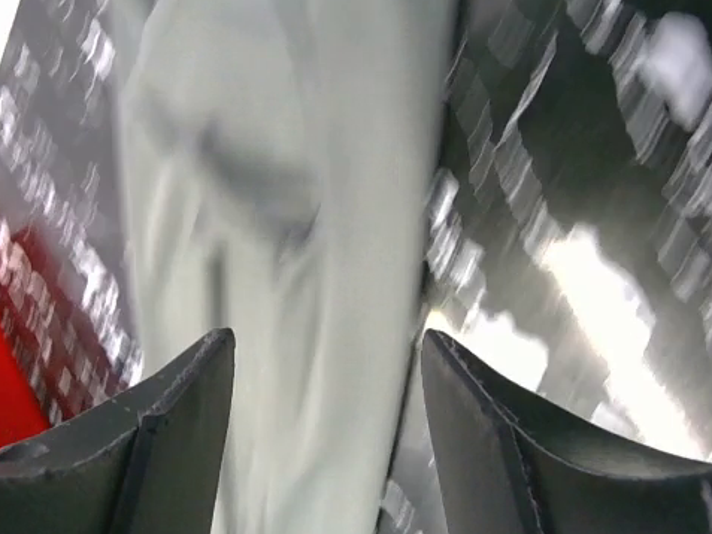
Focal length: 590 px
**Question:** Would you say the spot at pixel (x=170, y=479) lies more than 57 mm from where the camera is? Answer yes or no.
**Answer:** Yes

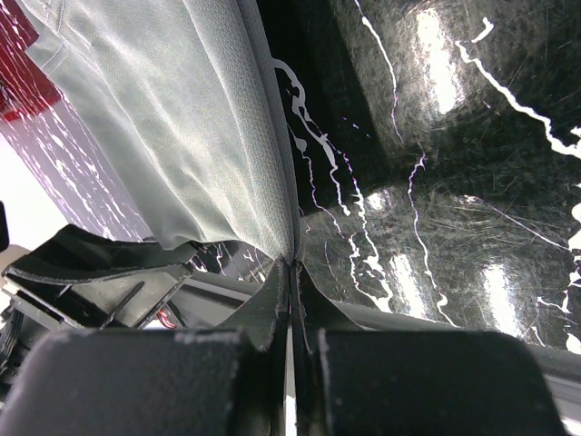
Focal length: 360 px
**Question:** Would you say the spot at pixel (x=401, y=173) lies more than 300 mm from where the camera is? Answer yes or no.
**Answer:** No

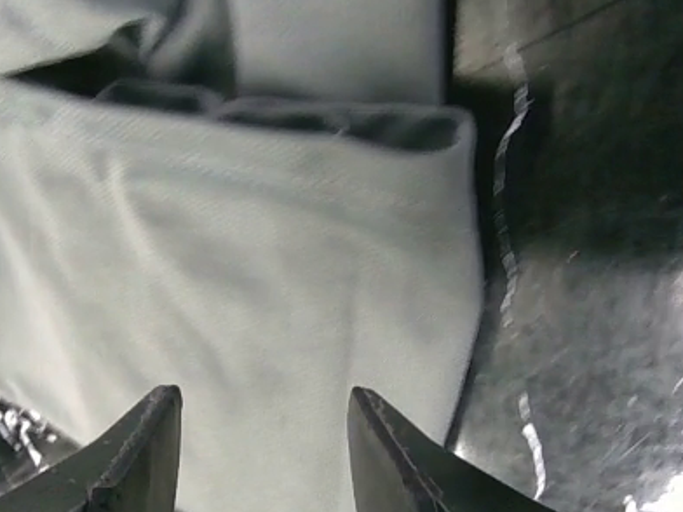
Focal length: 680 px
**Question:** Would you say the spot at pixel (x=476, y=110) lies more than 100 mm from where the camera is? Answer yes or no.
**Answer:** Yes

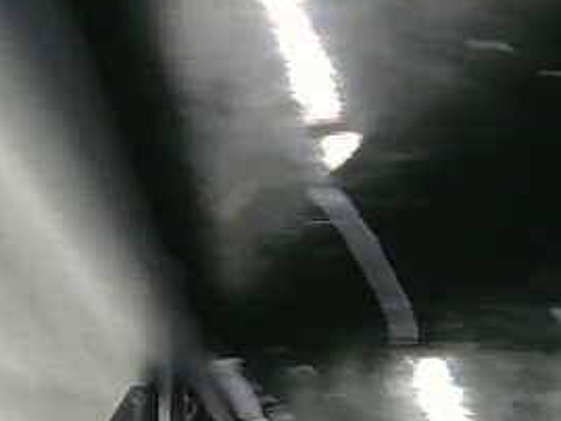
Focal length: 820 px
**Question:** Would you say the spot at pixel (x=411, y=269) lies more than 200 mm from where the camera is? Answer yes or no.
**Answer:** No

